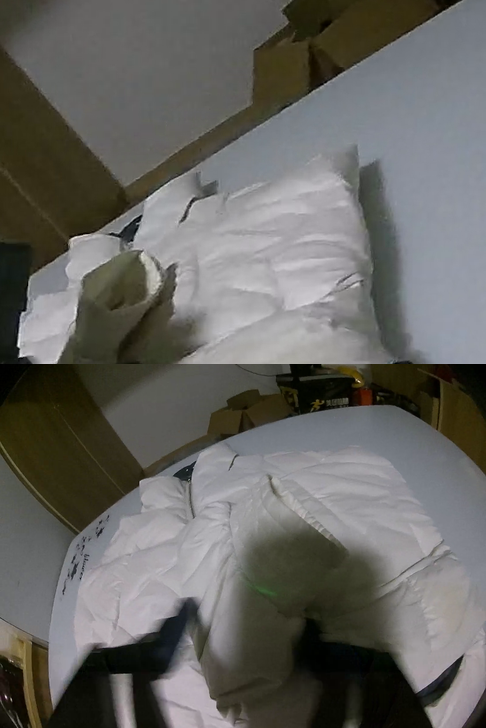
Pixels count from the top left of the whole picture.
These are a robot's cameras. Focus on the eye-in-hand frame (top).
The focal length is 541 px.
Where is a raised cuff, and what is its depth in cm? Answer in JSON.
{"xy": [115, 303], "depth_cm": 38.0}
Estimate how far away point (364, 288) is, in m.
0.33
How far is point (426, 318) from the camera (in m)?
0.34
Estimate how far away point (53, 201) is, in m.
1.72
